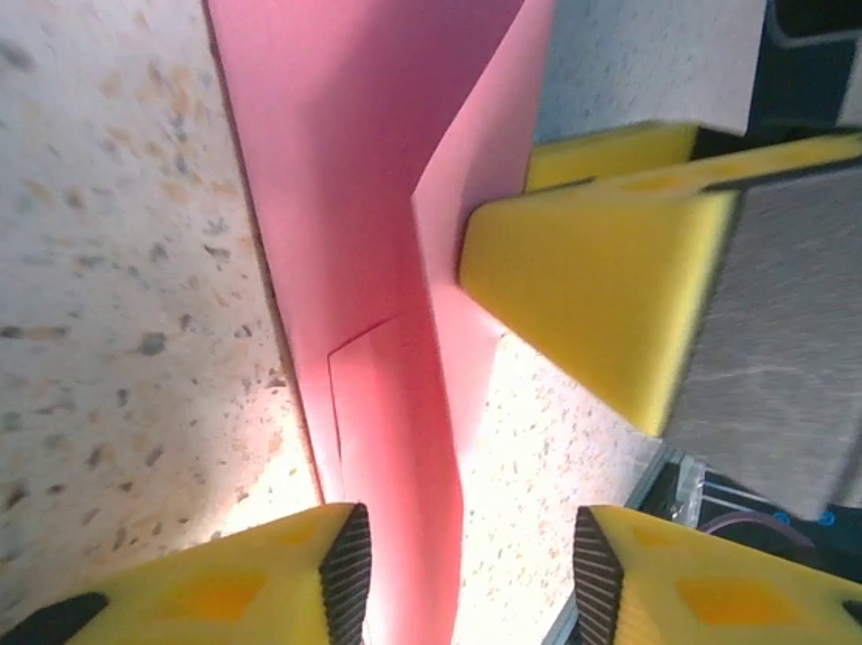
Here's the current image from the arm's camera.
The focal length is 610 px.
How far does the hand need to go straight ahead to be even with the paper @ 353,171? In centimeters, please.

3.9

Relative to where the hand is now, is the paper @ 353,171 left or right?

left

